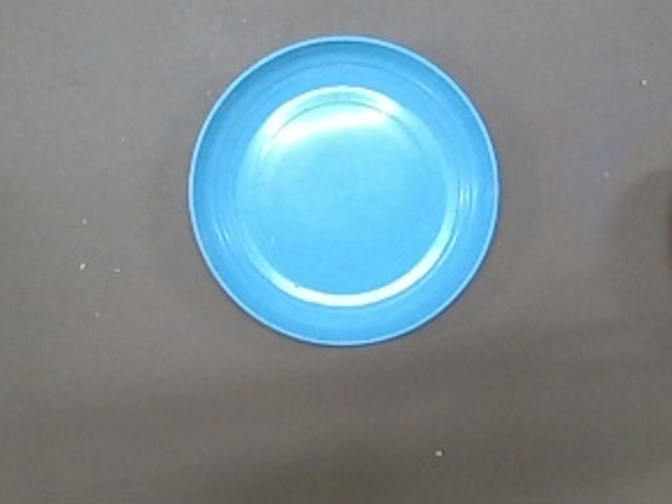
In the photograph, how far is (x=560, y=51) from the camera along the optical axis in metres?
0.595

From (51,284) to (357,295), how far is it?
20.5 cm

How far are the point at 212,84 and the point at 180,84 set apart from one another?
21mm

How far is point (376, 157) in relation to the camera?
1.929 feet

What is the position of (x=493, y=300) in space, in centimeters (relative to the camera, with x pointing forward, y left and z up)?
(60.8, -10.6, -3.2)

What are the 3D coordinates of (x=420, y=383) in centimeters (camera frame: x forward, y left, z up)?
(61.0, -5.7, -8.8)

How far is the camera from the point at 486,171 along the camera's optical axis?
0.578 meters

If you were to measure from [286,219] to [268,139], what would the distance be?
0.054 m

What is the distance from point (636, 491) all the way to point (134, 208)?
39.3cm

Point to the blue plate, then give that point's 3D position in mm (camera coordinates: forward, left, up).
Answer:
[346,189], at (590, -7, 42)

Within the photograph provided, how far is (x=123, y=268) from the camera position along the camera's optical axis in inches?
23.50

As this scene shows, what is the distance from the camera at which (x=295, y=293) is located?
0.593m

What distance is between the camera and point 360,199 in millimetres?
591

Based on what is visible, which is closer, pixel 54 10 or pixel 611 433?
pixel 54 10

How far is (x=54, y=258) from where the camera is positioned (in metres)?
0.595

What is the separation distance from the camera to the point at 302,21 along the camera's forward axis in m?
0.587
